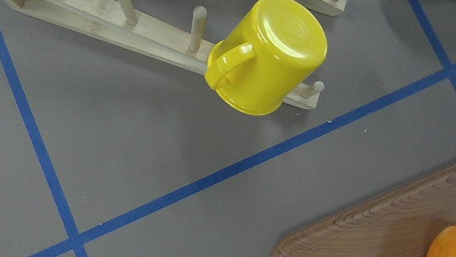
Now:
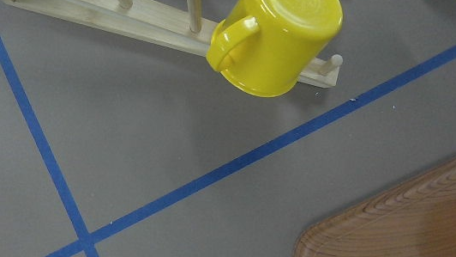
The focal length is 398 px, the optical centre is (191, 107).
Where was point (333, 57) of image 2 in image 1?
[316, 83]
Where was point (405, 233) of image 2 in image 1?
[369, 245]
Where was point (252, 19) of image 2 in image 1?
[249, 46]
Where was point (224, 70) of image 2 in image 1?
[218, 89]
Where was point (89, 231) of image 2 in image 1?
[79, 231]
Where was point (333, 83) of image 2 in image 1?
[313, 106]
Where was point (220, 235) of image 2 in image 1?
[203, 240]
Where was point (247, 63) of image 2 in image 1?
[241, 84]
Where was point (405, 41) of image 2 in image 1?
[378, 72]
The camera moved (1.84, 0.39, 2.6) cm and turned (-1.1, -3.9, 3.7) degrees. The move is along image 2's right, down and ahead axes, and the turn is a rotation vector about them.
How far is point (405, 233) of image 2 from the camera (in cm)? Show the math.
Match in image 1: (369, 245)
Lens distortion: small
Without the rotation = (369, 245) rotated by (1.1, 3.9, -3.7) degrees = (410, 228)
Disparity in x = 410 - 405 = 5 px, too small to triangulate
Depth ~ 32.2 cm
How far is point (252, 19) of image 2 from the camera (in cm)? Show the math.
Match in image 1: (249, 46)
Lens distortion: small
Without the rotation = (249, 46) rotated by (1.1, 3.9, -3.7) degrees = (273, 33)
Disparity in x = 273 - 252 = 21 px
Pixels from centre = 273 - 191 = 82 px
Depth = (focal length * move right - pixels from centre * move ahead) / disparity = (398 * 1.84 - 82 * 2.6) / 21 = (732.32 - 213.2) / 21 = 519.12 / 21 = 24.7 cm
